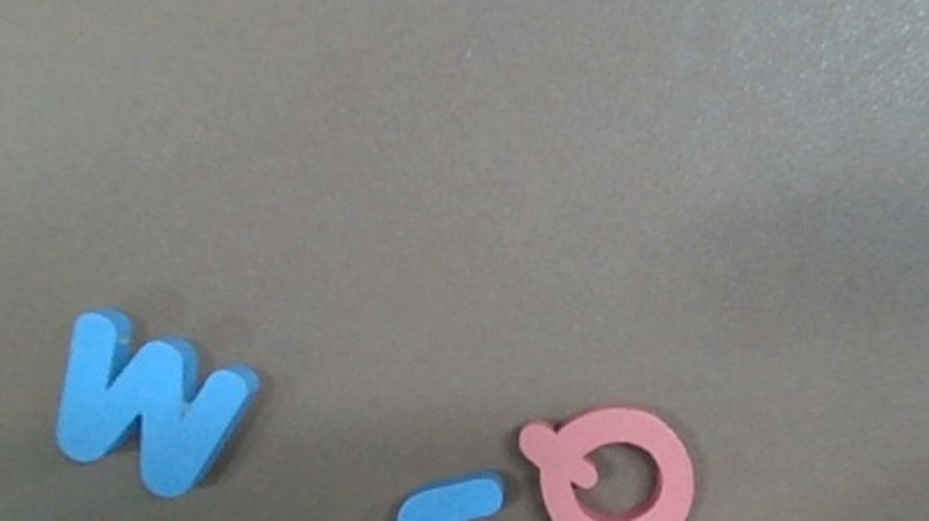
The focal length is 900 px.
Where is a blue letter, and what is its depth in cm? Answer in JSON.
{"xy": [116, 392], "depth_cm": 18.6}
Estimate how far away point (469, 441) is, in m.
0.196
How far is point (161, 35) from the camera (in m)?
0.185
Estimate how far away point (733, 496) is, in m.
0.197
